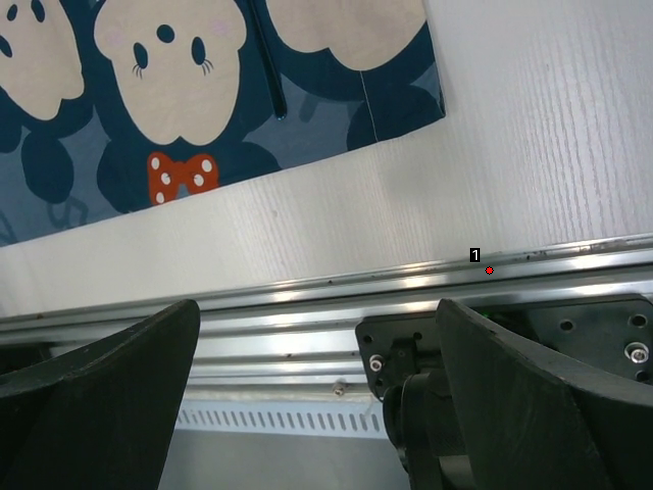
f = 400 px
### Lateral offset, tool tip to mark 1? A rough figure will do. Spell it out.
One hundred twenty millimetres to the right.

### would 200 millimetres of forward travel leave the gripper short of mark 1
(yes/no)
No.

